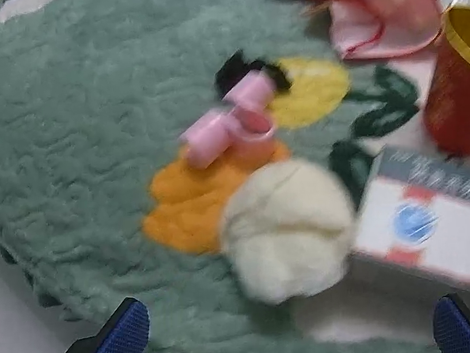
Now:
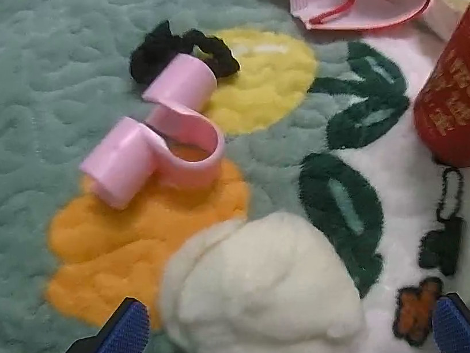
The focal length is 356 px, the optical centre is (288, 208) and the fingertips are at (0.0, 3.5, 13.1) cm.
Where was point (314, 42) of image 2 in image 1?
[349, 67]
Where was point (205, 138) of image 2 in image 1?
[265, 125]
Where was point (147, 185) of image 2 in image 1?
[224, 154]
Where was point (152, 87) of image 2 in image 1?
[230, 93]
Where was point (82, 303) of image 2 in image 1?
[167, 232]
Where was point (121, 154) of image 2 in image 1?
[207, 130]
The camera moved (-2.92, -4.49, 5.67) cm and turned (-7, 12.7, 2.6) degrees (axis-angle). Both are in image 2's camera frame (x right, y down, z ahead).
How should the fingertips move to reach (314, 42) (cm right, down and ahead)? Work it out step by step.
Same point in image 1: (349, 67)
Lens distortion: noticeable, but triangulation still works here
Corrected for the turn = (349, 67) rotated by (7, -12.7, -2.6) degrees = (263, 15)
Parallax in x = 263 - 314 = -51 px
Pixels from centre = 263 - 288 = -25 px
Depth = (focal length * move right - pixels from centre * move ahead) / parallax = (356 * (-2.92) - (-25) * 5.67) / (-51) = (-1039.52 - (-141.75)) / (-51) = -897.77 / (-51) = 17.6 cm
Right of the camera: about 1.4 cm
Down from the camera: about -8.9 cm
From the fingertips = (right, down, depth) - fingertips = (1.4, -8.9, 17.6) - (0.0, 3.5, 13.1) = (1.4, -12.4, 4.5) cm
Would the fingertips close on that exact spot? no
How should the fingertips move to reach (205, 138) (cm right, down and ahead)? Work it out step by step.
Same point in image 1: (265, 125)
Lens distortion: small
Corrected for the turn = (265, 125) rotated by (7, -12.7, -2.6) degrees = (175, 76)
Parallax in y = 76 - 138 = -62 px
Pixels from centre = 76 - 208 = -132 px
Depth = (focal length * move down - pixels from centre * move ahead) / parallax = (356 * (-4.49) - (-132) * 5.67) / (-62) = (-1598.44 - (-748.44)) / (-62) = -850 / (-62) = 13.7 cm
Right of the camera = (x - centre x) * depth / focal length = (205 - 288) * 13.7 / 356 = -3.2 cm
Down from the camera = (y - centre y) * depth / focal length = (138 - 208) * 13.7 / 356 = -2.7 cm
From the fingertips = (right, down, depth) - fingertips = (-3.2, -2.7, 13.7) - (0.0, 3.5, 13.1) = (-3.2, -6.2, 0.6) cm
Would the fingertips close on that exact spot? no
